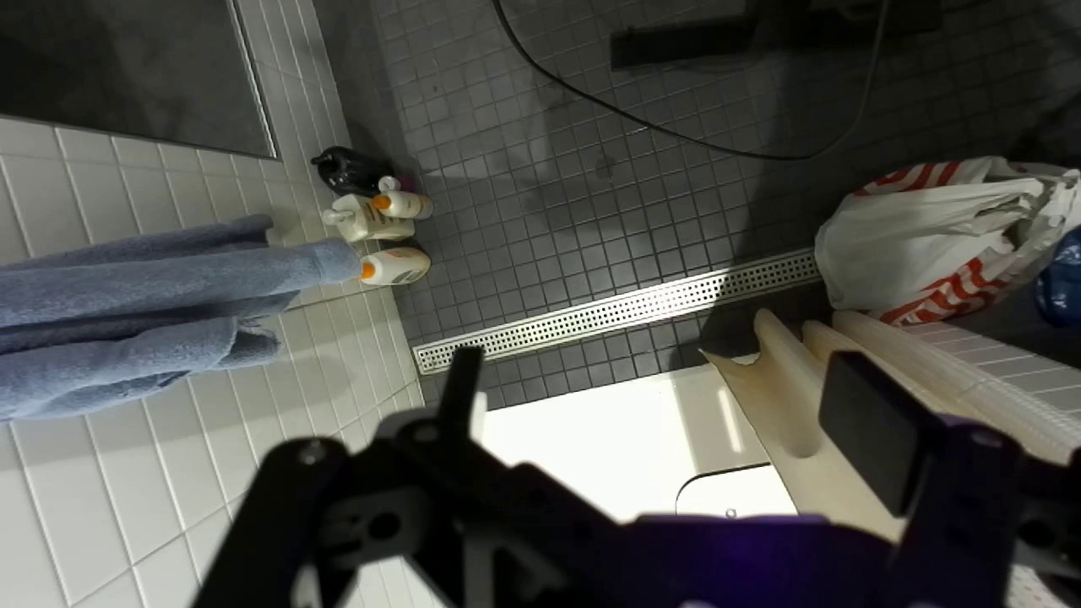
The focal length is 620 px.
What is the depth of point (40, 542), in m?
0.59
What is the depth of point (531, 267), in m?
1.42
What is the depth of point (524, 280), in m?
1.43
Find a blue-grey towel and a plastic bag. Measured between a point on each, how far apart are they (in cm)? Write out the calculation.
Blue-grey towel: pixel (169, 295), depth ≈ 66.2 cm
Plastic bag: pixel (929, 236), depth ≈ 107.5 cm
Difference across the image ≈ 107.5 cm
Depth difference = 107.5 − 66.2 = 41.3 cm
Total distance = √(difference across the image² + depth difference²) = √(107.5² + 41.3²) = 115.2 cm
